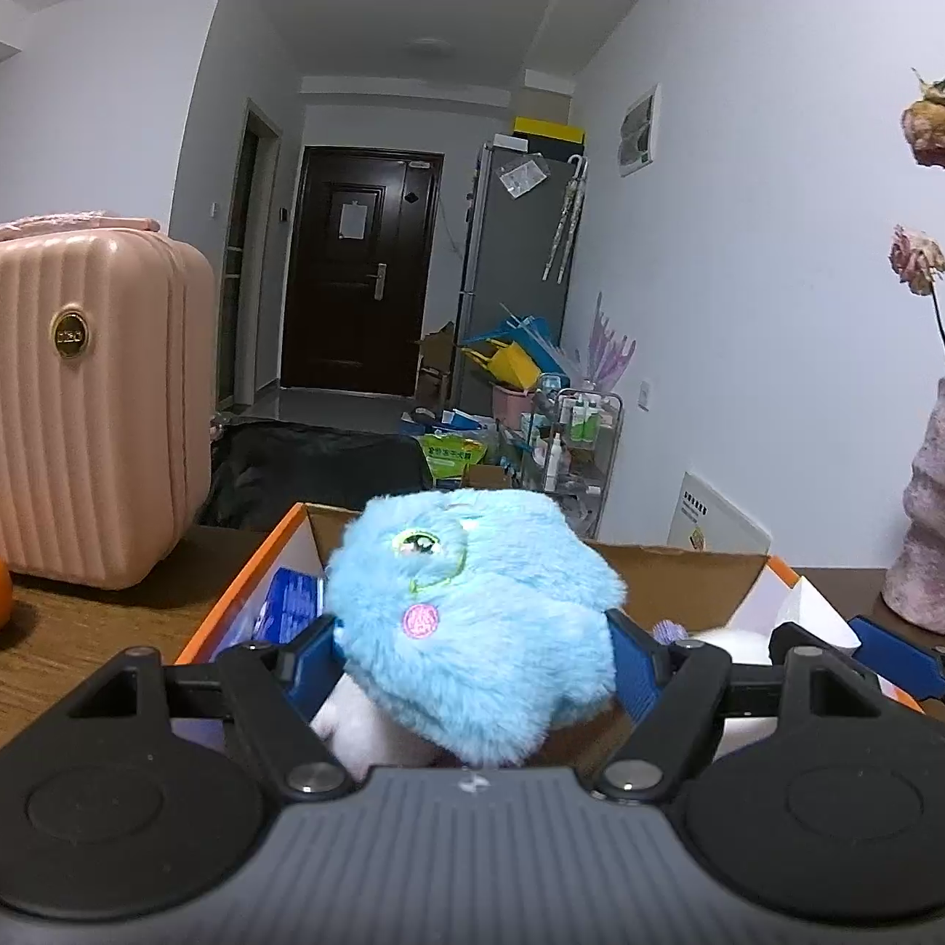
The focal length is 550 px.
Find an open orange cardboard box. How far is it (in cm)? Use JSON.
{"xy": [247, 582], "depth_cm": 23.6}
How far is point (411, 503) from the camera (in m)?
0.153
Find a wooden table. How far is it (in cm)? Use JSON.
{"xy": [43, 669], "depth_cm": 22.5}
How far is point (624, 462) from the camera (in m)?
1.865
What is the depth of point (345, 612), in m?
0.127
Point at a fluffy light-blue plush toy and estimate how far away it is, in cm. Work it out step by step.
Position in the image: (472, 604)
Endpoints: (333, 631), (610, 635)
Apparent size = sqrt((610 - 333)**2 + (635 - 631)**2) = 277 px
Real size ~ 6.9 cm
Distance from the camera = focal length * real size / apparent size = 550 * 6.9 / 277 = 13.7 cm
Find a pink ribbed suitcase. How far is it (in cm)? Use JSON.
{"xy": [43, 407], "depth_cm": 24.5}
